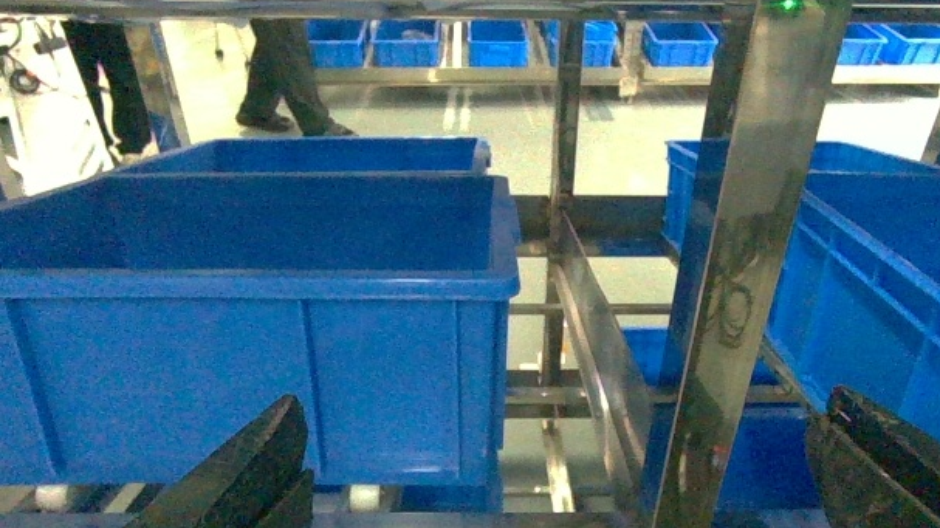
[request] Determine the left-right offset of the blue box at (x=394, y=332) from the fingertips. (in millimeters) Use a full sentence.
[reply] Lining my fingers up with the blue box at (x=394, y=332) takes a sideways move of 84 millimetres to the left.
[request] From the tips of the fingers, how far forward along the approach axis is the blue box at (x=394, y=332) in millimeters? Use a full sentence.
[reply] The blue box at (x=394, y=332) lies ahead of the gripper tips, along the gripper axis, by 257 millimetres.
